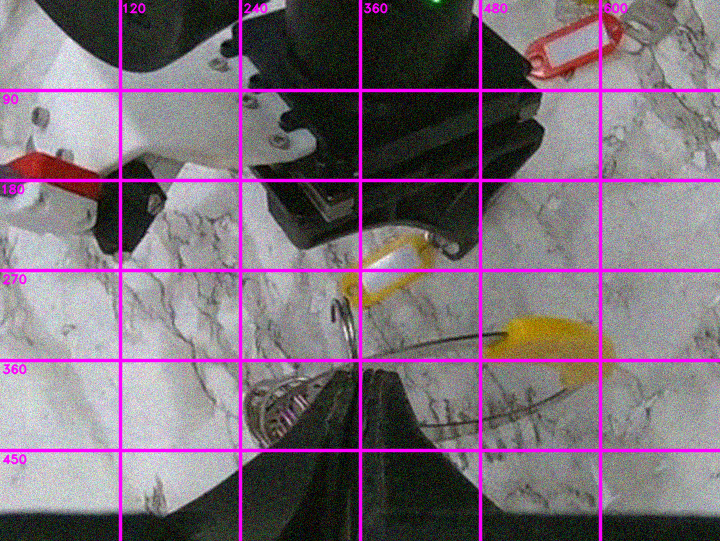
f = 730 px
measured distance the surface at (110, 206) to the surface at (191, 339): 18.4 cm.
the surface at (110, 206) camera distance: 19.9 cm.
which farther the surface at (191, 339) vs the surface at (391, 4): The surface at (191, 339).
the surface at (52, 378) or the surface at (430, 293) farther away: The surface at (52, 378).
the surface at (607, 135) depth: 33.9 cm.
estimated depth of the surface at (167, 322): 38.2 cm.
